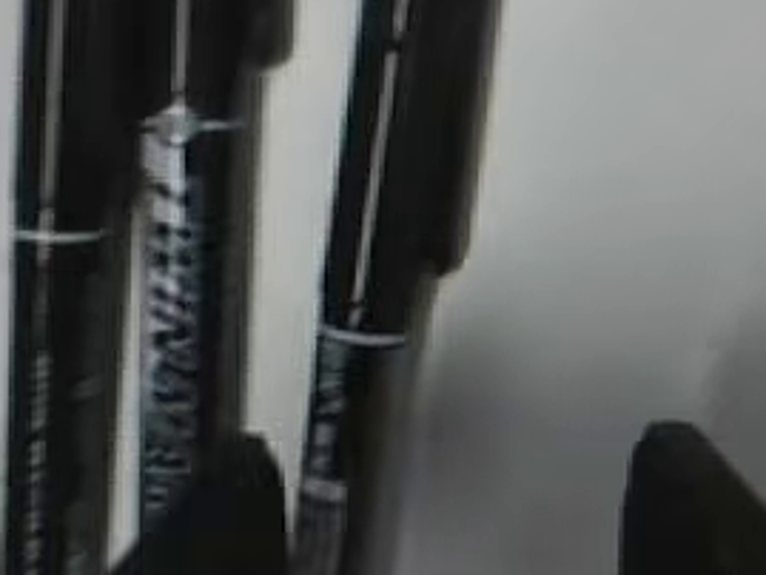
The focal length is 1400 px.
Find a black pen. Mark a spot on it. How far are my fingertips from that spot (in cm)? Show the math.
Where the fingertips would meet: pixel (459, 548), depth ≈ 12.1 cm
Black pen: pixel (75, 55), depth ≈ 14.3 cm
Forward = object depth - fingertip depth = 14.3 - 12.1 = 2.2 cm
Right of the fingertips ≈ -3.9 cm
Down from the fingertips ≈ -4.6 cm
Straight-line distance = sqrt(forward^2 + right^2 + down^2) = sqrt(2.2^2 + (-3.9)^2 + (-4.6)^2) = 6.4 cm
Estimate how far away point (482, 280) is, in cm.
15.1
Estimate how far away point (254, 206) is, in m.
0.151
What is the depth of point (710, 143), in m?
0.147
